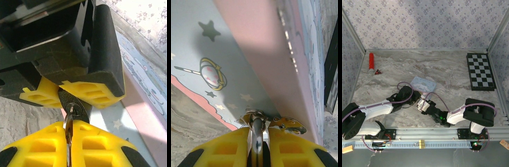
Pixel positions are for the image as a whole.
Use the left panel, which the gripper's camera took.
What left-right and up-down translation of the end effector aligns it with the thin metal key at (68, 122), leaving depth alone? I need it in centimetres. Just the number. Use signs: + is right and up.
(+0, +1)
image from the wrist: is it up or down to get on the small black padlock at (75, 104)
up
